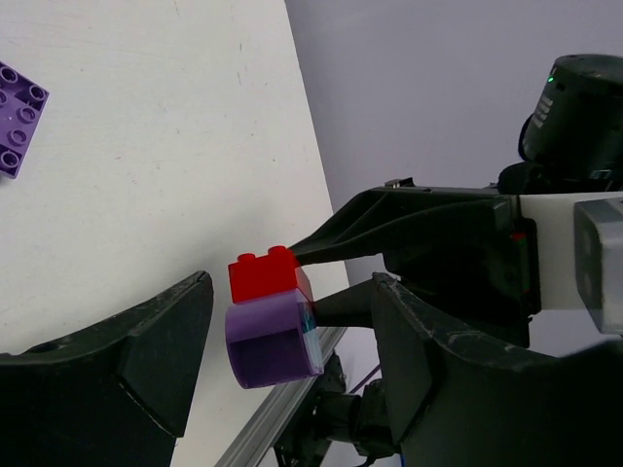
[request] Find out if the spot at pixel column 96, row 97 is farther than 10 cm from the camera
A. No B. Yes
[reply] B
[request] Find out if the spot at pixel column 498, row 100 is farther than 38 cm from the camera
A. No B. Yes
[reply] B
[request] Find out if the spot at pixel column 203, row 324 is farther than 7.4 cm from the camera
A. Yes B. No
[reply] A
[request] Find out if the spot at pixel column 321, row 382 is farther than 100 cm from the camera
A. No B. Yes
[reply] A
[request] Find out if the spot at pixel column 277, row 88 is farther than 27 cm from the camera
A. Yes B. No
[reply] A
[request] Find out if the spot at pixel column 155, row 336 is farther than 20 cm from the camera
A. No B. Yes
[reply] A
